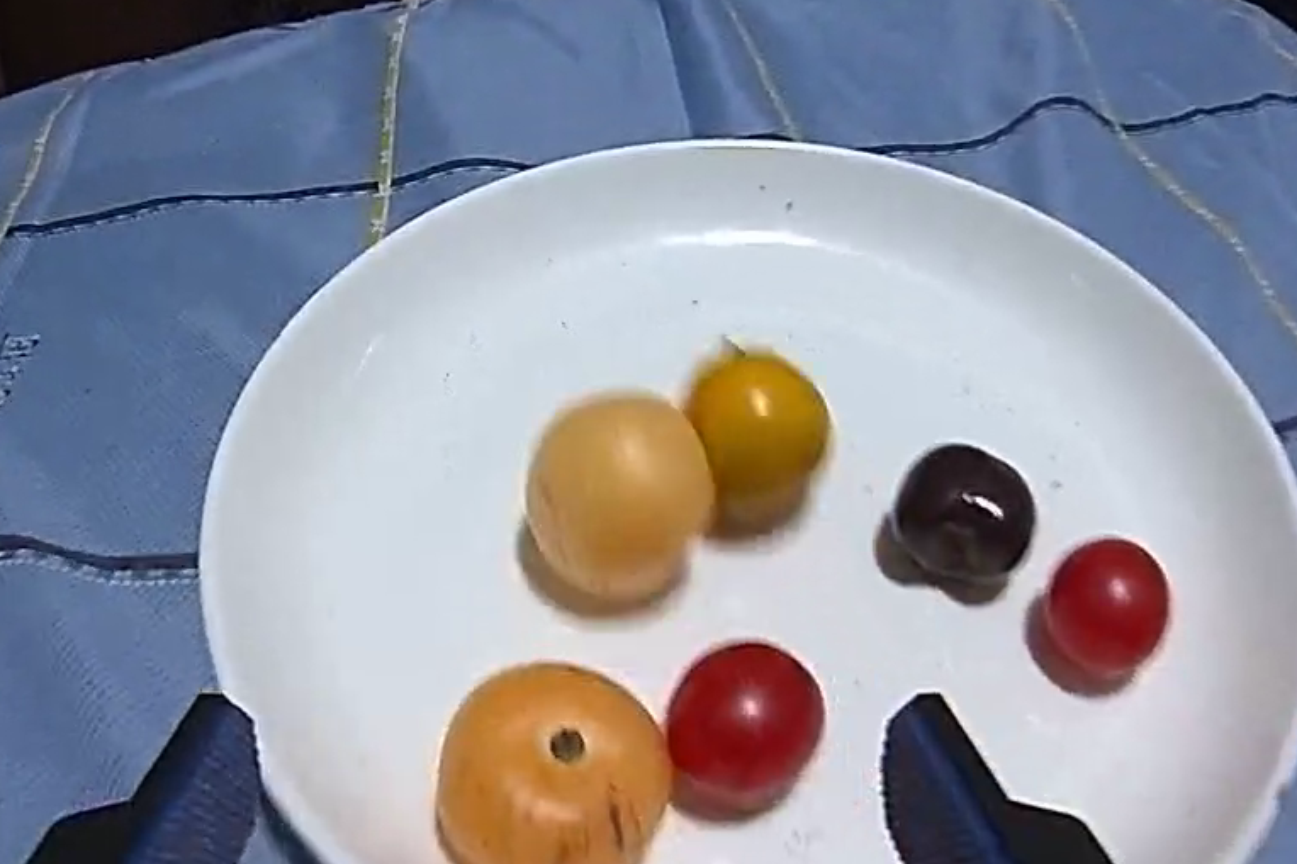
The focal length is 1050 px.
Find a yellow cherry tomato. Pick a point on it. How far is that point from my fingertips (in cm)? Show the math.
Where the fingertips would meet: pixel (564, 720), depth ≈ 13.1 cm
Yellow cherry tomato: pixel (759, 430), depth ≈ 22.4 cm
Ahead = object depth − fingertip depth = 22.4 − 13.1 = 9.3 cm
Right of the fingertips ≈ 4.2 cm
Down from the fingertips ≈ -3.9 cm
Distance = √(ahead² + right² + down²) = √(9.3² + 4.2² + (-3.9)²) = 10.9 cm
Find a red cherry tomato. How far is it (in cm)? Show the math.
Pixel: (742, 725)
Edges: (667, 747), (824, 709)
Apparent size = √((824 − 667)² + (747 − 709)²) = 162 px
Actual size ≈ 3.0 cm
Distance = focal length × actual size / apparent size = 1050 × 3.0 / 162 = 19.4 cm
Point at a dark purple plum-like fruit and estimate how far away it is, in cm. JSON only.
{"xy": [961, 511], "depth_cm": 21.5}
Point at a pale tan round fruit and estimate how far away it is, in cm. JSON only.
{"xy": [613, 499], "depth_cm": 21.0}
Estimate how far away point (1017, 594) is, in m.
0.227
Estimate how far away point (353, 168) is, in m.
0.369
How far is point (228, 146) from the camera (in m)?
0.382
